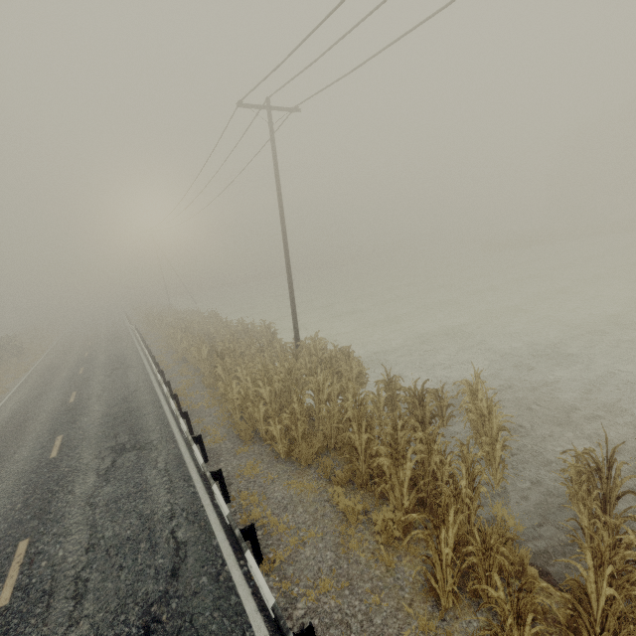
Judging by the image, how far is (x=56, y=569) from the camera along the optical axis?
20.6 ft

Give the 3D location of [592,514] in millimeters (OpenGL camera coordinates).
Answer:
(4796, -3426, -5551)

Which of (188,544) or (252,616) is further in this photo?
(188,544)

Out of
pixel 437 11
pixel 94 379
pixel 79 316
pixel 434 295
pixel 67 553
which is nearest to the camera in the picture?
pixel 67 553

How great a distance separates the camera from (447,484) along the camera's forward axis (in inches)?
260

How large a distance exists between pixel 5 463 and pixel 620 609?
15904 millimetres

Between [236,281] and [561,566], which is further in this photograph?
[236,281]

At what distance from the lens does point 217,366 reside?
572 inches

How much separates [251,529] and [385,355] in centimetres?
1149

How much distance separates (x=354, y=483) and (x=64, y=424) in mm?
12535

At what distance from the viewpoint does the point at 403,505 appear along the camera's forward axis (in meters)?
6.25

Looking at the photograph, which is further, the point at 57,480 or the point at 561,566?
the point at 57,480

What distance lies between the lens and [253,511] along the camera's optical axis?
699 centimetres

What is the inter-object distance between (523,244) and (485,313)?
111 feet

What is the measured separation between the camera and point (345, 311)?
28.7m

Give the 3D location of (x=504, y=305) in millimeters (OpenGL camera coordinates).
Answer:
(12744, 850, -21750)

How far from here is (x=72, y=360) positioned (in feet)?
81.2

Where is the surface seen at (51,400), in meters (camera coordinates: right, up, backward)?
(-13.62, -4.24, -16.23)

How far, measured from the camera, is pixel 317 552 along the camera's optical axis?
19.7 ft

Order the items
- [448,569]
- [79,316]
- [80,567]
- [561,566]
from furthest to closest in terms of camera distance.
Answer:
[79,316]
[80,567]
[561,566]
[448,569]

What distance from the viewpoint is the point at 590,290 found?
71.2 feet
